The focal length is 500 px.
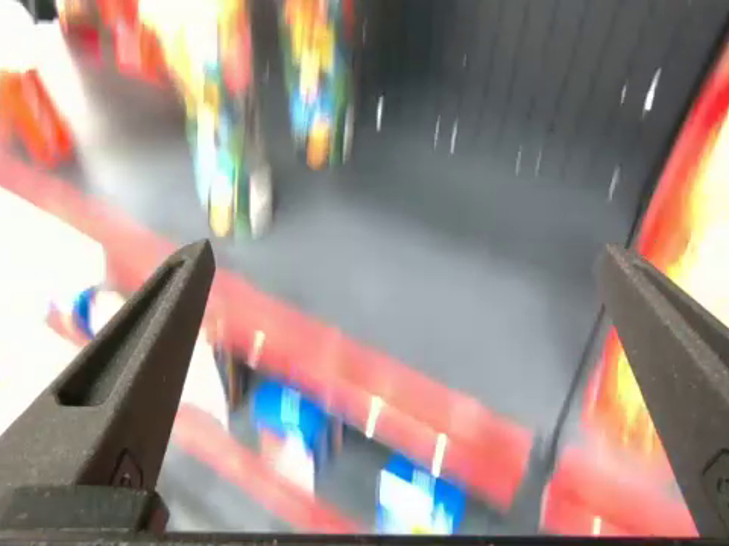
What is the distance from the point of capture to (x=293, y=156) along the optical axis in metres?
0.53

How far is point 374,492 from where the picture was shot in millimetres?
654

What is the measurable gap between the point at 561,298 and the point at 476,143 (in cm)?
23.4

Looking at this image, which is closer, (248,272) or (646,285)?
(646,285)

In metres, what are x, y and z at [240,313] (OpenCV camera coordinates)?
(-0.102, 0.034, 0.413)

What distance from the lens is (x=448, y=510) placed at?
1.735ft

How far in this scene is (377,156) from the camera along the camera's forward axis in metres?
0.53

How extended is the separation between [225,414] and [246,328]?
387mm

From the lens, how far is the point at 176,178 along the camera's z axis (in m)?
0.51

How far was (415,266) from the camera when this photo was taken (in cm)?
41.9

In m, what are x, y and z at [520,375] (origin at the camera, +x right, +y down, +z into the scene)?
(0.108, 0.072, 0.344)

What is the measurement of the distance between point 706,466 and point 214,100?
365mm

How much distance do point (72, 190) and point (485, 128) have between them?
431 millimetres

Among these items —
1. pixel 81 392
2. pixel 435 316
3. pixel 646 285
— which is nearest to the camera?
pixel 81 392

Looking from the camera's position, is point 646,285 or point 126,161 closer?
point 646,285

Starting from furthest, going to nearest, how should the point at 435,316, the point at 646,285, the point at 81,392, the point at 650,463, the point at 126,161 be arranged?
1. the point at 126,161
2. the point at 435,316
3. the point at 650,463
4. the point at 646,285
5. the point at 81,392

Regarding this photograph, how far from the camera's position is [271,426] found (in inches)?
25.73

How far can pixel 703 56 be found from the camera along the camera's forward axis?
0.40 m

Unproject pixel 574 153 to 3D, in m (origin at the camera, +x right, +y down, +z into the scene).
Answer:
(0.215, -0.122, 0.504)

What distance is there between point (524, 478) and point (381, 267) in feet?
0.63

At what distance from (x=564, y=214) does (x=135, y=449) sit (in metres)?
0.46

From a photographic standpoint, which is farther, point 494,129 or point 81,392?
point 494,129

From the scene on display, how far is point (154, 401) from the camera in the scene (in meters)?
0.09
